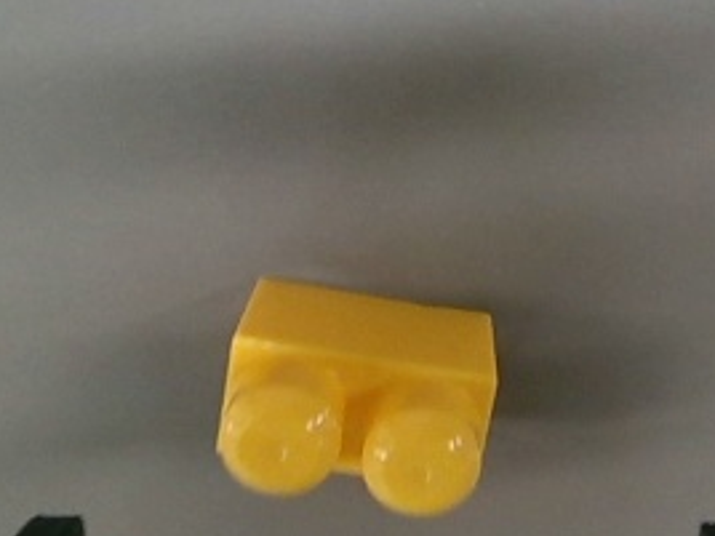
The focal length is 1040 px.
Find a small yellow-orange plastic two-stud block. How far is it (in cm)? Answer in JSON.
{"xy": [350, 382], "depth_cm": 24.0}
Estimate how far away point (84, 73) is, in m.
0.256
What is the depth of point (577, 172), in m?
0.268
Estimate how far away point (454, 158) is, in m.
0.266
